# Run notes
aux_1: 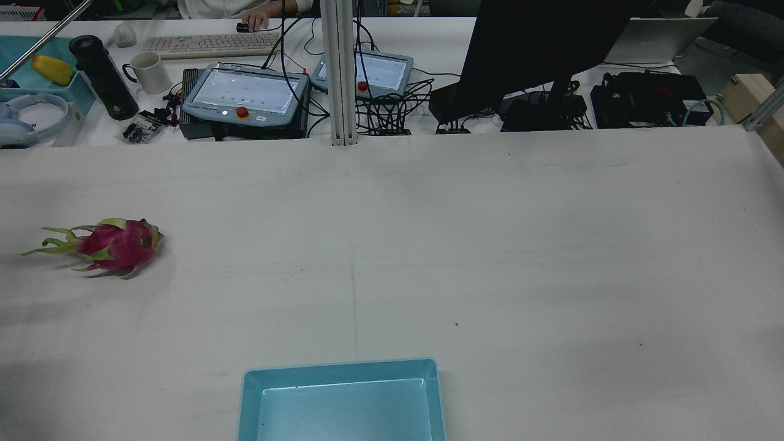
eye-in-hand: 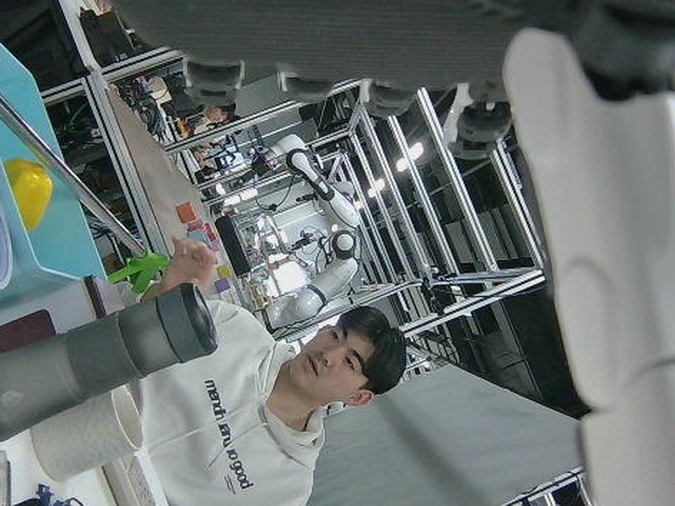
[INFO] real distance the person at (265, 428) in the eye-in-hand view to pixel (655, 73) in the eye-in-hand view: 54 inches
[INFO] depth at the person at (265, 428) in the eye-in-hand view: 54 inches
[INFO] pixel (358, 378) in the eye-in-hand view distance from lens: 54 inches
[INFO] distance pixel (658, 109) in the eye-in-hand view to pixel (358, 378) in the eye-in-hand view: 52 inches
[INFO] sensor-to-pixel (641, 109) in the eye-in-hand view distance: 3 inches
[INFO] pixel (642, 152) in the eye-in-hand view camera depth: 3 inches
